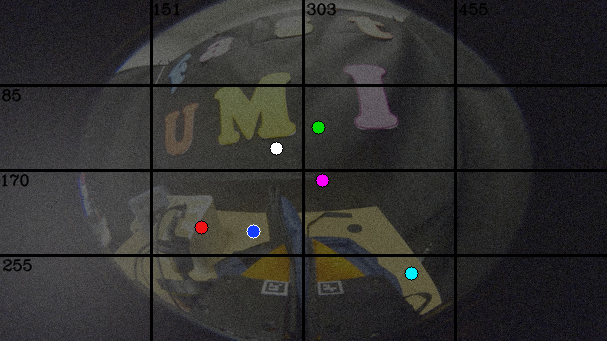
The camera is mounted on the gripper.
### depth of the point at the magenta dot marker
It's about 57.5 centimeters away.

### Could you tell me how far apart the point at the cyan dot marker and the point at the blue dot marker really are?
It comes to 54.7 centimeters.

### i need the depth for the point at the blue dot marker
53.6 centimeters or so.

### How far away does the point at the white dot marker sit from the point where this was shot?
About 56.4 centimeters.

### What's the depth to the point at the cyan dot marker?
The point at the cyan dot marker sits about 26.1 centimeters away.

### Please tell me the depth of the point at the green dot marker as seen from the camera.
Maybe 50.8 centimeters.

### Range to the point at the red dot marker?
32.9 centimeters.

